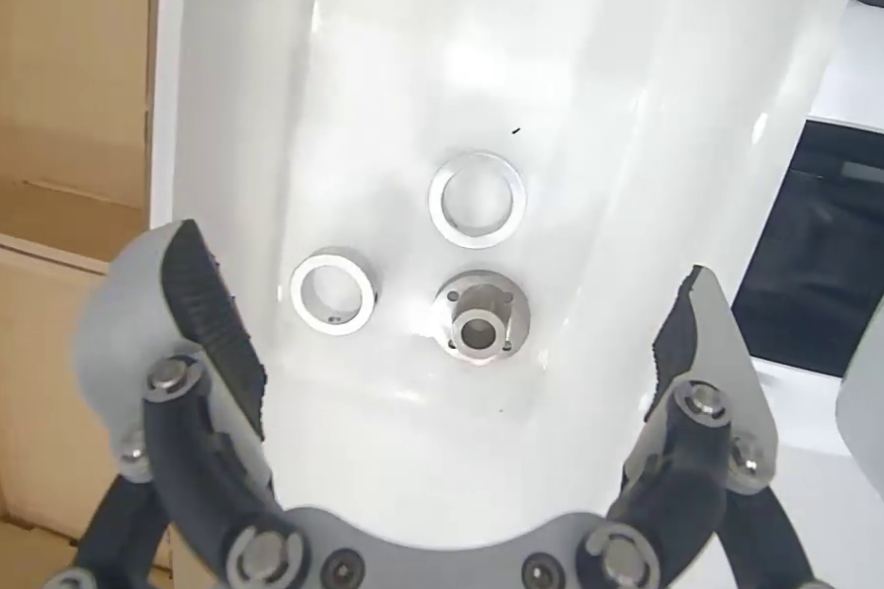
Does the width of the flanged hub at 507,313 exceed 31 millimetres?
Yes.
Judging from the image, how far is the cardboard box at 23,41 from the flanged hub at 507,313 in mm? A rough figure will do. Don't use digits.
Three hundred nineteen millimetres.
